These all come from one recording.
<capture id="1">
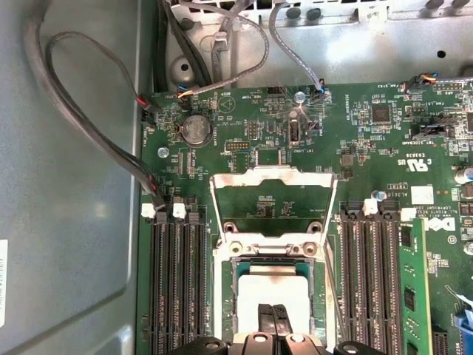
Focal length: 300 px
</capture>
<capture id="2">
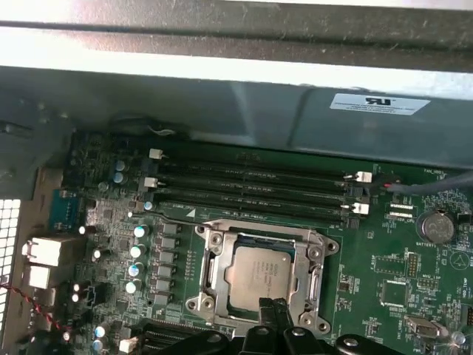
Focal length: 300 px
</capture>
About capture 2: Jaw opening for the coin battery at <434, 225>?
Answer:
21 millimeters
